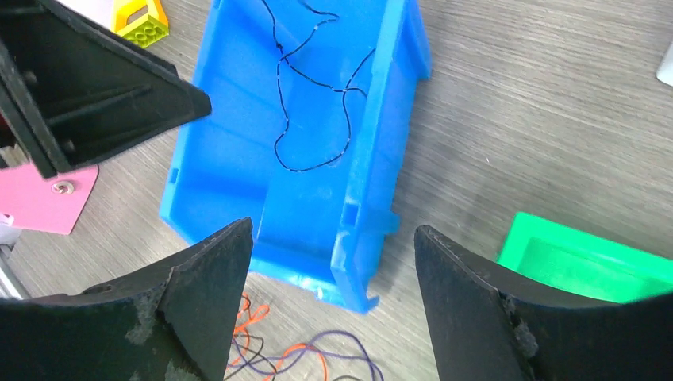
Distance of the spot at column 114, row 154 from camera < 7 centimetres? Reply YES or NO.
NO

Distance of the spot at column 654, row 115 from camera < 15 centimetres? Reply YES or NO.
NO

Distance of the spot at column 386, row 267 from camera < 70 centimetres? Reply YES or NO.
YES

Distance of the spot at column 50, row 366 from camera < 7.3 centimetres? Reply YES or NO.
YES

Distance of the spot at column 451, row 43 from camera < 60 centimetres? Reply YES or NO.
YES

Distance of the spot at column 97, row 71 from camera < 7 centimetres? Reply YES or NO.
NO

